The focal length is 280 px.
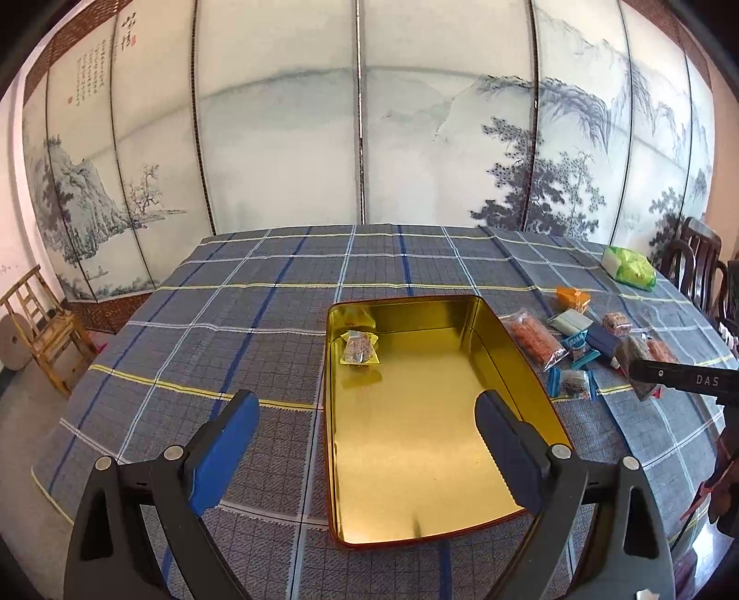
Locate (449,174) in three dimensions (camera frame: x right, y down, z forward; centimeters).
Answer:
(21.8, -37.6, 67.9)

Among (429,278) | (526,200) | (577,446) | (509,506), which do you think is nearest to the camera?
(509,506)

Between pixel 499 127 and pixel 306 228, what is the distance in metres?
0.58

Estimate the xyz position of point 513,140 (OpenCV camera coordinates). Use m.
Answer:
(0.395, -0.474, 0.593)

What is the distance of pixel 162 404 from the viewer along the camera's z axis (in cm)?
23.5

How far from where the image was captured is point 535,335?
29.2cm

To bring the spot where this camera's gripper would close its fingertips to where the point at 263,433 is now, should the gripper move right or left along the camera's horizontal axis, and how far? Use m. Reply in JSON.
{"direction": "left", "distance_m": 0.091}

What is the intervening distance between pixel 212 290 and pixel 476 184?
0.69 m

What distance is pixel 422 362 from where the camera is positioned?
0.29 metres

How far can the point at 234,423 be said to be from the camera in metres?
0.08

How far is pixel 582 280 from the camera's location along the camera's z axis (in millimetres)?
432

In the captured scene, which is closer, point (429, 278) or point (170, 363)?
point (170, 363)

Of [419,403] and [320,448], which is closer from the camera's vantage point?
[320,448]

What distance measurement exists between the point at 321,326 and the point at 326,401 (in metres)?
0.15

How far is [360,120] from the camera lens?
0.60 meters

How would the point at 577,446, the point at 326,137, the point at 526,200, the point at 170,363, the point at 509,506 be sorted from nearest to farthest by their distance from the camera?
the point at 509,506
the point at 577,446
the point at 170,363
the point at 326,137
the point at 526,200

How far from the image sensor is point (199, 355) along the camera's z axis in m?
0.30

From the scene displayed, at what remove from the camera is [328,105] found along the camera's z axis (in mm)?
580

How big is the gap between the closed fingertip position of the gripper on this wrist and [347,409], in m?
0.12

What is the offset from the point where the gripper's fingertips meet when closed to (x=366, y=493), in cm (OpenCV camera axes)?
(-0.1, 9.7, 5.0)

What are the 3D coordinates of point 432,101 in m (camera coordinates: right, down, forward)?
(0.164, -0.541, 0.560)

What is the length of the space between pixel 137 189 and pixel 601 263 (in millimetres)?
1462

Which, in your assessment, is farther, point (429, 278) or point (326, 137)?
point (326, 137)

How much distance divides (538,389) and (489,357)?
0.09 metres

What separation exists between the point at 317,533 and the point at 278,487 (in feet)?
0.16

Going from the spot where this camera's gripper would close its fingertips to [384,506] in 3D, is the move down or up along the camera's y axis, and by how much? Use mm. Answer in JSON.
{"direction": "down", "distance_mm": 104}

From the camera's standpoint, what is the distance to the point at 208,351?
0.30 m
